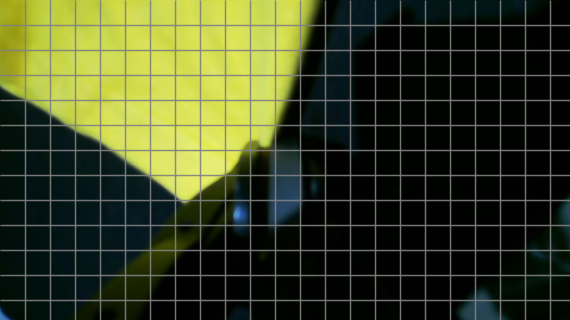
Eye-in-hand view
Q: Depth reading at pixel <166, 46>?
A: 0.149 meters
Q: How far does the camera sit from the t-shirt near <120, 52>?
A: 0.163 meters
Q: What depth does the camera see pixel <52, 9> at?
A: 0.182 meters
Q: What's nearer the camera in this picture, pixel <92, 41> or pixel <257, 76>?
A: pixel <257, 76>
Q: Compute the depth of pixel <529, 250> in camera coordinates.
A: 0.111 meters
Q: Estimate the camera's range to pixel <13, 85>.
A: 0.215 meters
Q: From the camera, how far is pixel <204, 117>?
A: 0.144 meters
